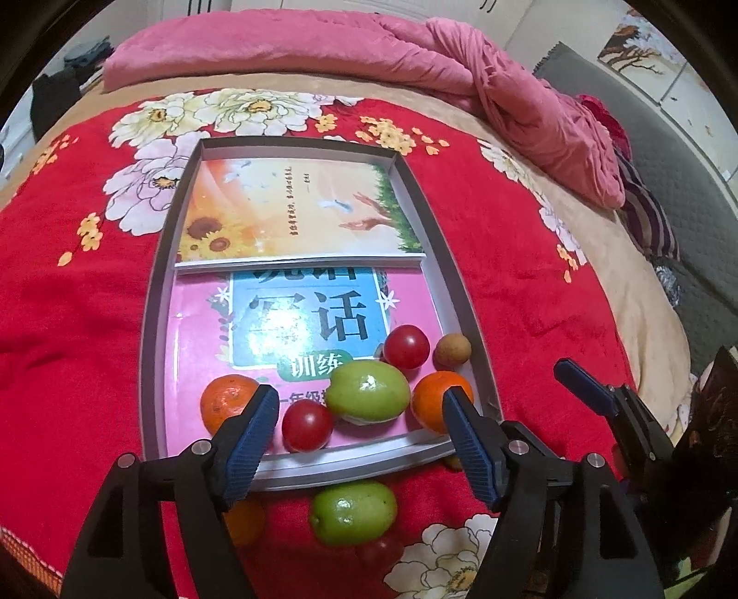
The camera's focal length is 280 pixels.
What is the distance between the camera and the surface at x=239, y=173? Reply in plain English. Close to 231 mm.
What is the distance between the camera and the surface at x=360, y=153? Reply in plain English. Close to 282 mm.
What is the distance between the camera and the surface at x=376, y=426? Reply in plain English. Close to 177 mm.
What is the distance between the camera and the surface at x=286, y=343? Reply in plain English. Close to 185 mm.
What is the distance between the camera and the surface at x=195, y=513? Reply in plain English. Close to 48 mm.
